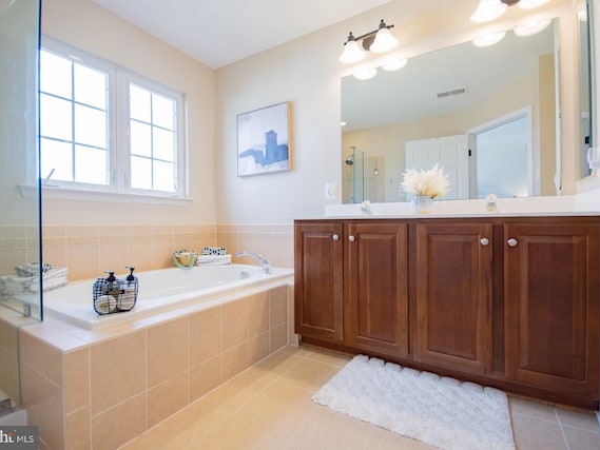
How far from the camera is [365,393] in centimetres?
142

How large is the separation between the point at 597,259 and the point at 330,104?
1.84 meters

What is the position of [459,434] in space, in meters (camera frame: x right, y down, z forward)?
(0.62, 0.82, 1.14)

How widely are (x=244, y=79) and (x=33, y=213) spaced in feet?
6.78

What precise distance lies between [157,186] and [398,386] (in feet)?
7.71

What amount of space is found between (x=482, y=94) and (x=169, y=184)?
252 centimetres

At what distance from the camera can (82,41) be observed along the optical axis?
203 cm

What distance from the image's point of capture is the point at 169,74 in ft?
8.45

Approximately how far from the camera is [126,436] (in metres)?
1.13

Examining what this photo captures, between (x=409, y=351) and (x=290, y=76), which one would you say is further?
(x=290, y=76)

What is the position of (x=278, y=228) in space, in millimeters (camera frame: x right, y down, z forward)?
(-183, 28, 2576)

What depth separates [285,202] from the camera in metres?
2.54

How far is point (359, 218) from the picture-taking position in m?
1.70

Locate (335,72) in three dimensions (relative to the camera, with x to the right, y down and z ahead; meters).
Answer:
(0.28, -1.19, 2.28)

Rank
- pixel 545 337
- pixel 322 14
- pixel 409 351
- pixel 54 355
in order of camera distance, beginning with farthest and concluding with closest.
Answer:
pixel 322 14, pixel 409 351, pixel 545 337, pixel 54 355

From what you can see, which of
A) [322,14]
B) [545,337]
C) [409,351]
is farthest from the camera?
[322,14]

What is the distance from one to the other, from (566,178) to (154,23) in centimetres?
298

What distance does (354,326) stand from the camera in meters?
1.70

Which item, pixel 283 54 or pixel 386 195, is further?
pixel 283 54

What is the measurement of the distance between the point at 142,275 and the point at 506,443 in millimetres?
2291

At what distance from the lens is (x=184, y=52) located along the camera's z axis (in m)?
2.68

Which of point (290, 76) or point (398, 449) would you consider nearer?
point (398, 449)

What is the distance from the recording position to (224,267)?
8.56 feet
